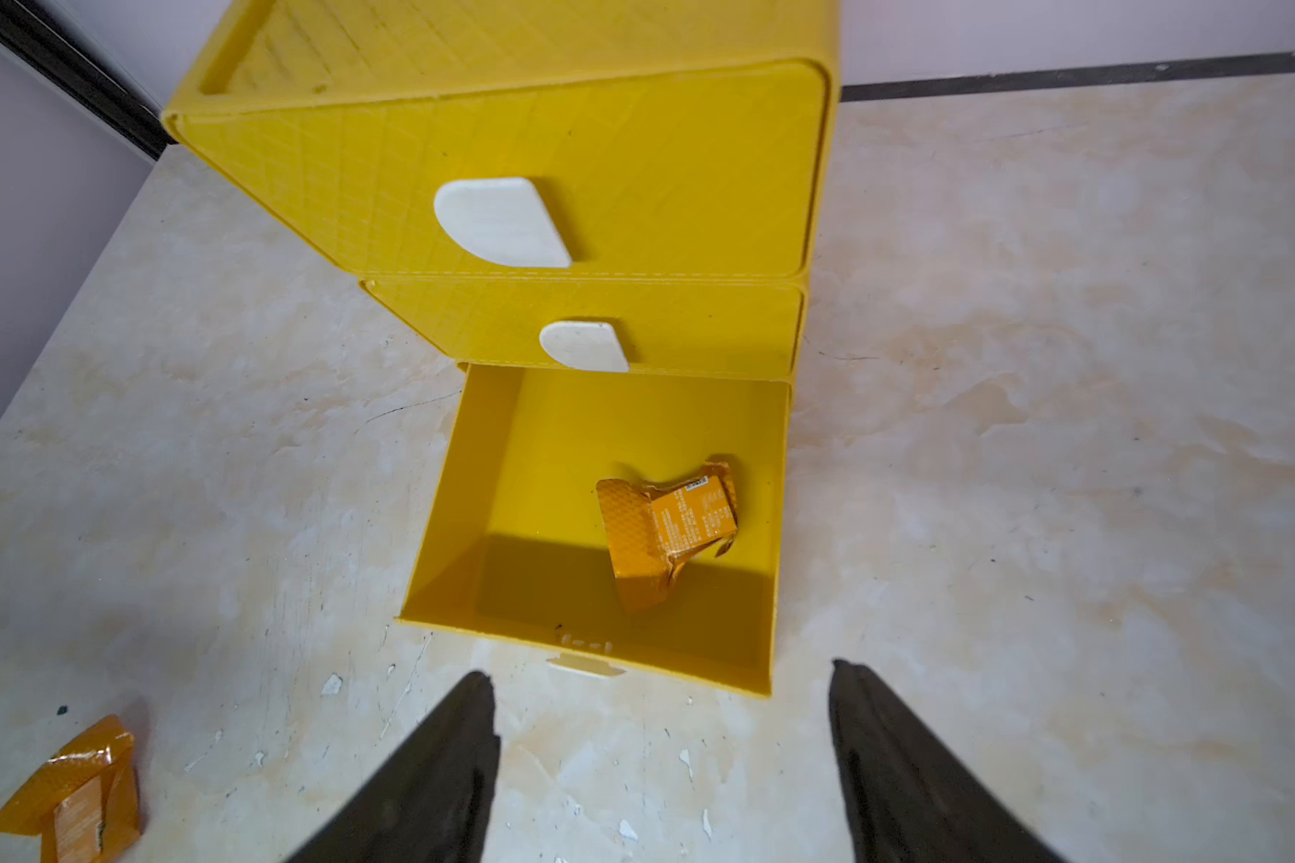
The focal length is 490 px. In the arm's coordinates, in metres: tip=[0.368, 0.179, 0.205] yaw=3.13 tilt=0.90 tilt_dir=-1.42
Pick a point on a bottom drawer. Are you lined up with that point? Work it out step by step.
Bottom drawer: pixel (453, 480)
Spot straight below the gripper: (725, 673)
Gap right in the picture ≈ -0.153 m
Gap up in the picture ≈ 0.091 m
Picture right, in the arm's axes = (cos(yaw), sin(yaw)) = (cos(3.13), sin(3.13)) = (-1.000, 0.012)
Picture up, in the arm's axes = (-sin(yaw), cos(yaw)) = (-0.012, -1.000)
Move = gap right × picture right + gap up × picture up = -0.153 × (-1.000, 0.012) + 0.091 × (-0.012, -1.000) = (0.152, -0.093) m
Target = tip + move = (0.368, 0.179) + (0.152, -0.093) = (0.520, 0.086) m
Length of the move = √(0.152² + (-0.093)²) = 0.178 m
Lined up (within 0.02 m)? 0.178 ≥ 0.02, so no
